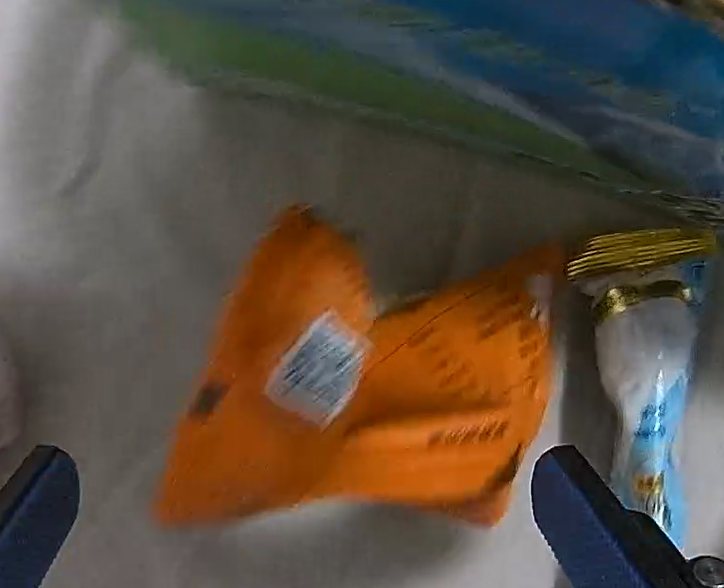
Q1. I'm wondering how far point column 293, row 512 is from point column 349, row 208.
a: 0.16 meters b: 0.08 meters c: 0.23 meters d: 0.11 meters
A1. b

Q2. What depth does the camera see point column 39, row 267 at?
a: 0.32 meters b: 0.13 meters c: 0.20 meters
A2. b

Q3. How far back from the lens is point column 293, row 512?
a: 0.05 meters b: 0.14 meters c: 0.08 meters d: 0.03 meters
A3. b

